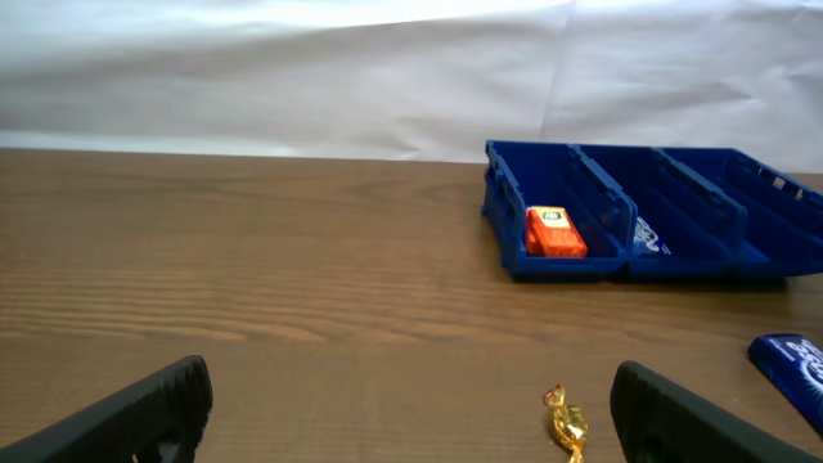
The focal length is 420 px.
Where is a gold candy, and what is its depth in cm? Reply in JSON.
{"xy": [567, 422], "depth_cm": 25.6}
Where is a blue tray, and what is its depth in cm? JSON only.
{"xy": [701, 192], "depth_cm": 40.0}
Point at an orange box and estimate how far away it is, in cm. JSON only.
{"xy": [553, 237], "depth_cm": 37.4}
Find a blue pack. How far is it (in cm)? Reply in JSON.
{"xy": [785, 354], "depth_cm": 29.3}
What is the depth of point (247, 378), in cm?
28.6
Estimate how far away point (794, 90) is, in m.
0.559
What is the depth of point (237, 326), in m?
0.327
